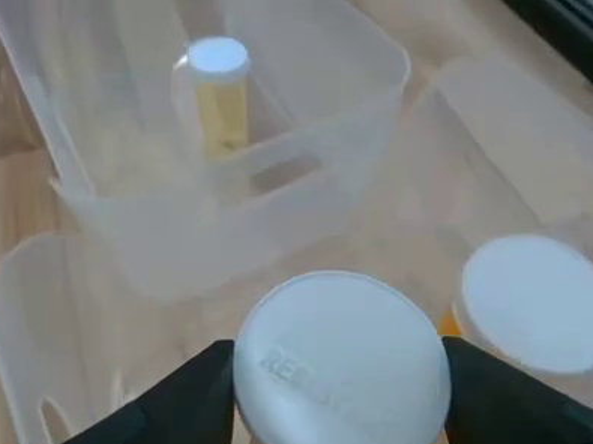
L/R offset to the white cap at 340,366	right by 0.004 m
